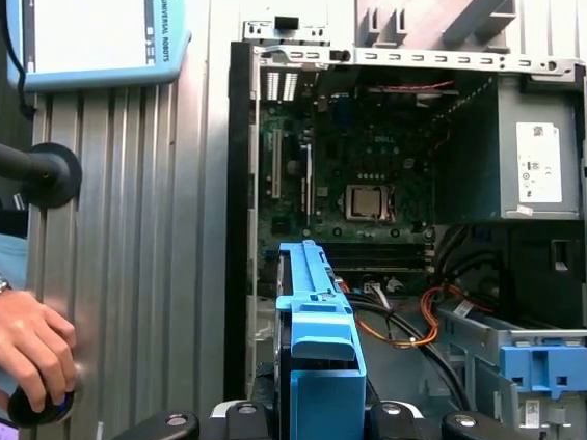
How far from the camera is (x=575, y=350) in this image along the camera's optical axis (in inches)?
14.77

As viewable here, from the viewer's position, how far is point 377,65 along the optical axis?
37.7 cm

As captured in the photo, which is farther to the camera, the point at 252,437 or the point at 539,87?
the point at 539,87

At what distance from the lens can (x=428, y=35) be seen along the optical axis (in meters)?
0.556

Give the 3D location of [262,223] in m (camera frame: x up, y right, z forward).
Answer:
(-0.004, -0.039, 0.514)

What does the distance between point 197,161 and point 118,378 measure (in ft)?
0.958

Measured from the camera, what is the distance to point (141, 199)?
52.5 centimetres

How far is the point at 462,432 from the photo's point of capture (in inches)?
3.97

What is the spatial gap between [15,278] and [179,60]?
445 mm

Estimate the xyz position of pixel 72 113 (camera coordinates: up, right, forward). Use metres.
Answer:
(0.138, -0.287, 0.525)

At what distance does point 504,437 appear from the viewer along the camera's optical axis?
98mm

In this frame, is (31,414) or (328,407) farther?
(31,414)

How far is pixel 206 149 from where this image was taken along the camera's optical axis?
534 mm

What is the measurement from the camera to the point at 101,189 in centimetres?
52.2

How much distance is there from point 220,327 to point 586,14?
66.9 centimetres

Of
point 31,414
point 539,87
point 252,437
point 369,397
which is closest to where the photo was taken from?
point 252,437

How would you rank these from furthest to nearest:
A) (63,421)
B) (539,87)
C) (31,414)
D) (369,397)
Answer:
(63,421), (31,414), (539,87), (369,397)

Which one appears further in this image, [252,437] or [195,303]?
[195,303]

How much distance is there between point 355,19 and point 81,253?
1.564ft

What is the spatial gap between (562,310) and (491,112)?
22.1cm

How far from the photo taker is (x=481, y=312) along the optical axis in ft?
1.639

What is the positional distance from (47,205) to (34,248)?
56 mm

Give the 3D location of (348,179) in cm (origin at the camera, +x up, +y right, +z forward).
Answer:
(5.2, 7.0, 52.4)
